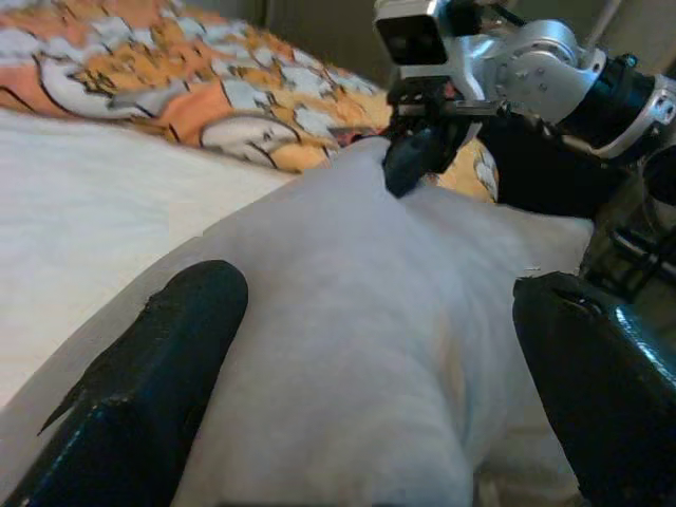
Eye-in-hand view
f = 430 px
* **lens-to-pixel (x=192, y=221) distance:** 528 millimeters
* **spatial distance pixel (x=577, y=88) to pixel (x=192, y=221):** 422 millimeters
* **pixel (x=342, y=288) / pixel (x=256, y=464) distance:** 45 millimeters
* **pixel (x=577, y=88) depth estimate:** 300 millimeters
* **pixel (x=280, y=292)/pixel (x=256, y=464) closer to camera:** Pixel (x=256, y=464)
* **pixel (x=280, y=292) → pixel (x=289, y=353) length:** 17 millimeters
* **distance from camera to pixel (x=289, y=353):** 87 millimeters
